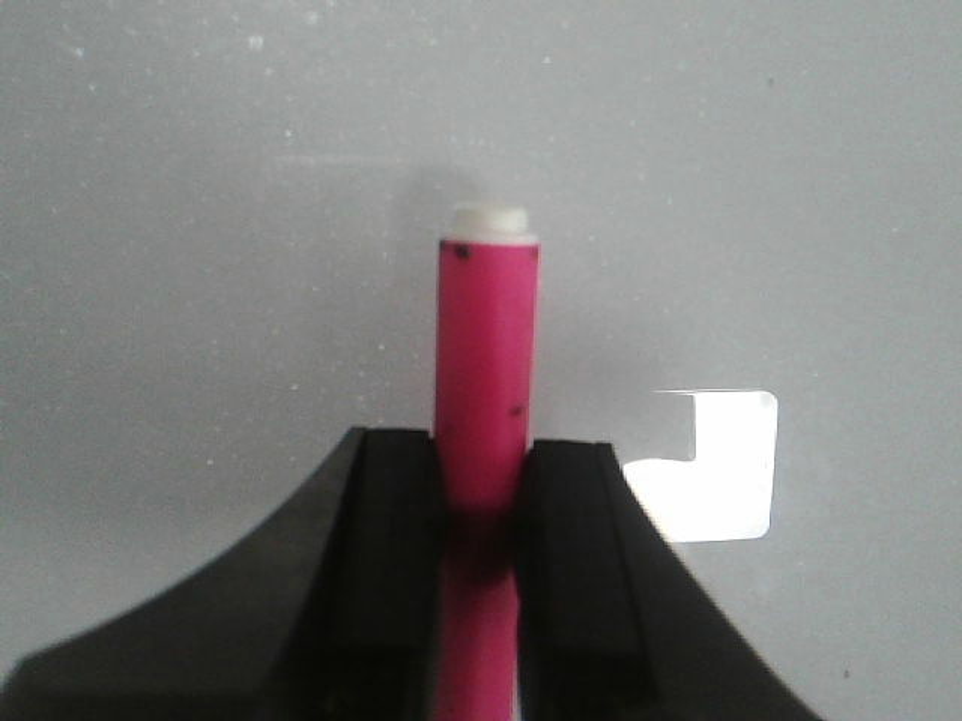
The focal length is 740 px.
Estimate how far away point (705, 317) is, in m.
0.127
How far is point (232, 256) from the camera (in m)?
0.118
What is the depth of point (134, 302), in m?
0.118
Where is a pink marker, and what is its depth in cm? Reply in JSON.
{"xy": [484, 362], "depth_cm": 9.8}
